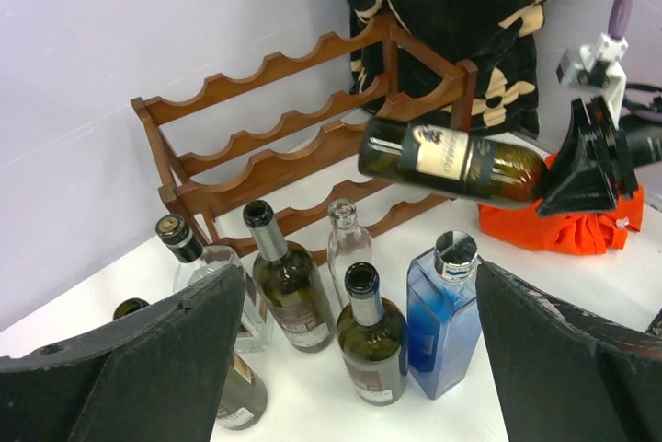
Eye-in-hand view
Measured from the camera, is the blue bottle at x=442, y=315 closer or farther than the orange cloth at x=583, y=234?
closer
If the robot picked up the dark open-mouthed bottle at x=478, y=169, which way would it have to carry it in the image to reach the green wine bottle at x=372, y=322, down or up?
down
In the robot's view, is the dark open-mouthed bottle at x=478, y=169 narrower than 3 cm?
No.
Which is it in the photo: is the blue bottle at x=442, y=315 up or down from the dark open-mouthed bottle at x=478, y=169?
down
